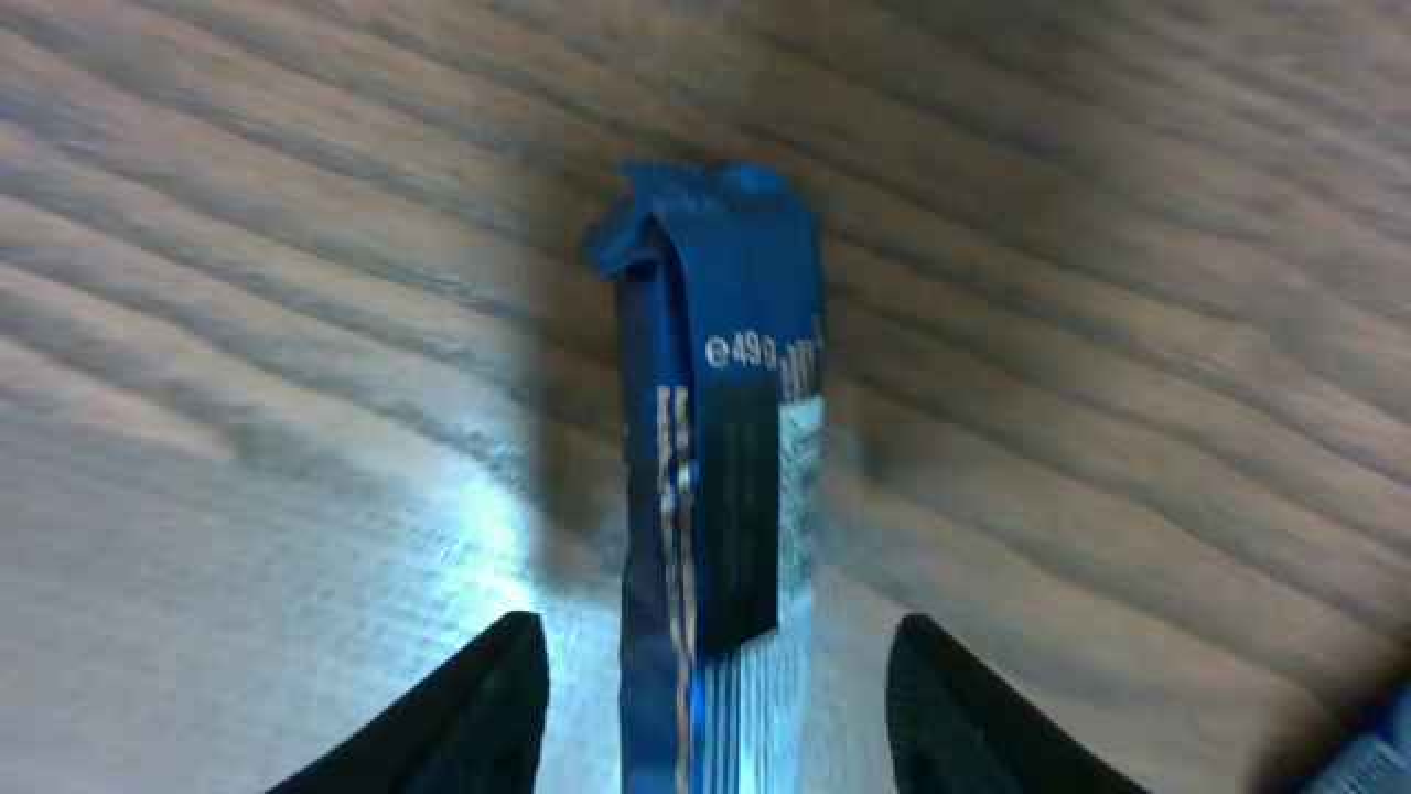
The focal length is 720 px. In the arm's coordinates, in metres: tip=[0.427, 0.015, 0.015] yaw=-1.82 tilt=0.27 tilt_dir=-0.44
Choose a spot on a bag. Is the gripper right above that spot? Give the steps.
Bag: pixel (702, 250)
Spot straight below the gripper: (705, 652)
Gap right in the picture ≈ -0.001 m
Gap up in the picture ≈ 0.052 m
Picture right, in the arm's axes = (cos(yaw), sin(yaw)) = (cos(-1.82), sin(-1.82)) = (-0.247, -0.969)
Picture up, in the arm's axes = (-sin(yaw), cos(yaw)) = (0.969, -0.247)
Move = gap right × picture right + gap up × picture up = -0.001 × (-0.247, -0.969) + 0.052 × (0.969, -0.247) = (0.051, -0.012) m
New position = tip + move = (0.427, 0.015) + (0.051, -0.012) = (0.478, 0.003) m
Length of the move = √(0.051² + (-0.012)²) = 0.052 m
Lined up (within 0.02 m)? 0.052 ≥ 0.02, so no
